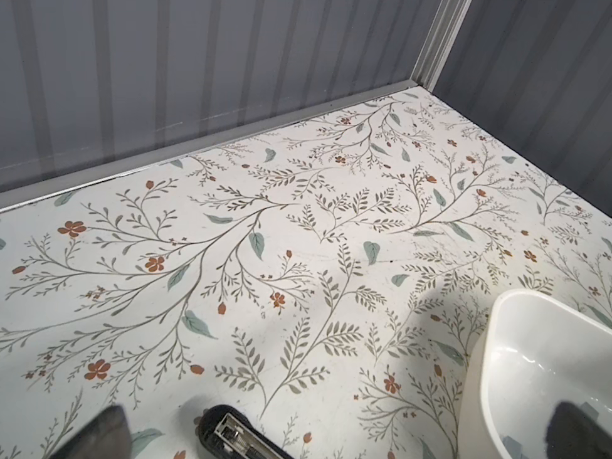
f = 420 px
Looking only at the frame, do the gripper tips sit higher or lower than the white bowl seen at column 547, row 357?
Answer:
lower
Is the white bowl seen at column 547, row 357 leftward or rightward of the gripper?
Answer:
right
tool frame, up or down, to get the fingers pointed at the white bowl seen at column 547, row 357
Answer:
down
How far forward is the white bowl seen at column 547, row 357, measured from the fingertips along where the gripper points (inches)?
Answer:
8 inches
